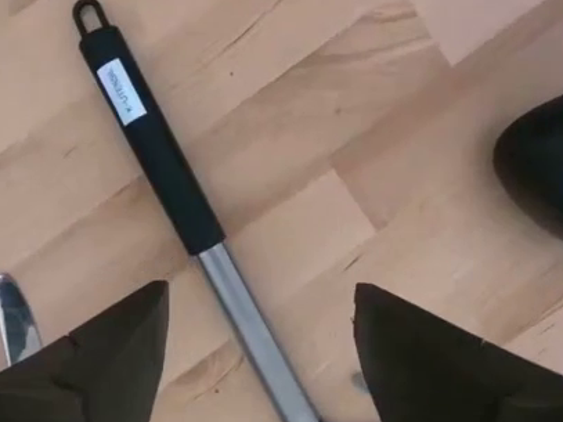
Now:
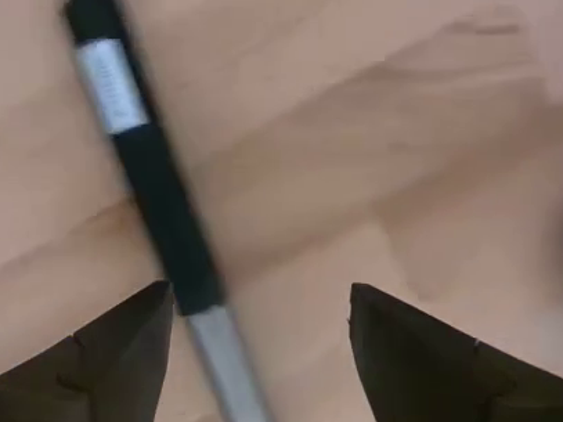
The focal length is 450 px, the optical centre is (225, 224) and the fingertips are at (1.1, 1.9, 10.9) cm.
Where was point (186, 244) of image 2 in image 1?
[188, 199]
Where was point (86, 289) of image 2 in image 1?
[117, 249]
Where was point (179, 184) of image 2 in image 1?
[177, 156]
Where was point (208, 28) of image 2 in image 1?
[186, 44]
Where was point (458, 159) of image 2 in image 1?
[387, 114]
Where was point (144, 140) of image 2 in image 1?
[150, 129]
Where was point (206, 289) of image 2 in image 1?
[208, 232]
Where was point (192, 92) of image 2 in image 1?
[181, 90]
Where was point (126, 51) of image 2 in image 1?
[131, 66]
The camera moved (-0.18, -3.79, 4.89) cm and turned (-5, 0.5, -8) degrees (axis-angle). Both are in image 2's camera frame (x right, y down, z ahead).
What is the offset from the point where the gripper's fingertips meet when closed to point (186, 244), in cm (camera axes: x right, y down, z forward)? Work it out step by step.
Same point in image 1: (188, 199)
Lens distortion: small
With the camera's turn undone = (188, 199) rotated by (5, -0.5, 8) degrees = (190, 154)
Disparity in y = 154 - 244 = -90 px
Pixels from centre = 154 - 224 = -70 px
Depth = (focal length × move down - pixels from centre × move ahead) / disparity = (450 × (-3.79) - (-70) × 4.89) / (-90) = (-1705.5 - (-342.3)) / (-90) = -1363.2 / (-90) = 15.1 cm
Right of the camera = (x - centre x) × depth / focal length = (186 - 225) × 15.1 / 450 = -1.3 cm
Down from the camera = (y - centre y) × depth / focal length = (244 - 224) × 15.1 / 450 = 0.7 cm
From the fingertips = (right, down, depth) - fingertips = (-1.3, 0.7, 15.1) - (1.1, 1.9, 10.9) = (-2.4, -1.2, 4.2) cm
Between the fingers? no
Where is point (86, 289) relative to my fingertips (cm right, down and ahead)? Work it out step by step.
Same point in image 1: (117, 249)
Lens distortion: small
With the camera's turn undone = (117, 249) rotated by (5, -0.5, 8) degrees = (113, 194)
Disparity in y = 194 - 289 = -95 px
Pixels from centre = 194 - 224 = -30 px
Depth = (focal length × move down - pixels from centre × move ahead) / disparity = (450 × (-3.79) - (-30) × 4.89) / (-95) = (-1705.5 - (-146.7)) / (-95) = -1558.8 / (-95) = 16.4 cm
Right of the camera = (x - centre x) × depth / focal length = (86 - 225) × 16.4 / 450 = -5.1 cm
Down from the camera = (y - centre y) × depth / focal length = (289 - 224) × 16.4 / 450 = 2.4 cm
From the fingertips = (right, down, depth) - fingertips = (-5.1, 2.4, 16.4) - (1.1, 1.9, 10.9) = (-6.2, 0.5, 5.5) cm
Between the fingers? no
